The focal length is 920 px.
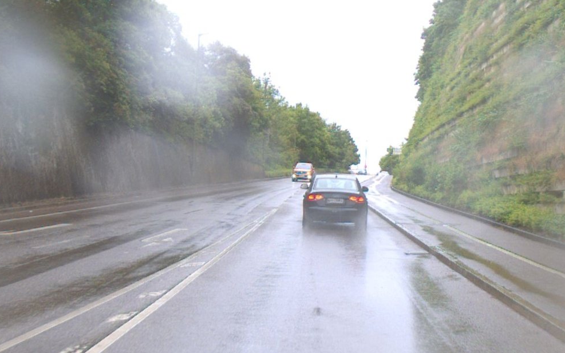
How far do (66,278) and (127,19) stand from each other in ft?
89.9

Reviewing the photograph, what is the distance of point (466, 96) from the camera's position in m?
45.6

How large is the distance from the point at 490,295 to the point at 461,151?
2791 centimetres

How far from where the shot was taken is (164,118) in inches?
1774

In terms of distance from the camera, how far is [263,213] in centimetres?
3056

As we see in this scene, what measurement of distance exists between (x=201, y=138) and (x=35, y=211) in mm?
22855

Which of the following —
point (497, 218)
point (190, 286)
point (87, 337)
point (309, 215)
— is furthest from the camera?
point (497, 218)

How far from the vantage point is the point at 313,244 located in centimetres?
1950

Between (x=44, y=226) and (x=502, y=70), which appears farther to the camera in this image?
(x=502, y=70)

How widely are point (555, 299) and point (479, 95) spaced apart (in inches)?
1103

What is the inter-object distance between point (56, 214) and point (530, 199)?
13.5m

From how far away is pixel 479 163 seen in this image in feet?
120

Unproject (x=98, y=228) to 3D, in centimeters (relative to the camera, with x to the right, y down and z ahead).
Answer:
(-429, 116, 2192)

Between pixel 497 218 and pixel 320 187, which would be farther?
pixel 497 218

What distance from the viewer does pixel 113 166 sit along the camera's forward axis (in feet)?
122

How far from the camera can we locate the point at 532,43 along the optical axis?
3114cm

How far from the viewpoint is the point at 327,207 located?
23869 mm

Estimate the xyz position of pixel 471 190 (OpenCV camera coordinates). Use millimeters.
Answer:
(6541, 479, 31706)

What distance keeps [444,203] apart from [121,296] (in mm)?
26102

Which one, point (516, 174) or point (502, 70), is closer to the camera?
point (516, 174)

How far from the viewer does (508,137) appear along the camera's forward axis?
98.9ft

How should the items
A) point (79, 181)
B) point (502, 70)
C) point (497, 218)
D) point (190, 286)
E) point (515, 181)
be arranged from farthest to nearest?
1. point (502, 70)
2. point (79, 181)
3. point (515, 181)
4. point (497, 218)
5. point (190, 286)

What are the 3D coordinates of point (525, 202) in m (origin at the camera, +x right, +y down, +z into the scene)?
(6.79, 0.69, 25.42)
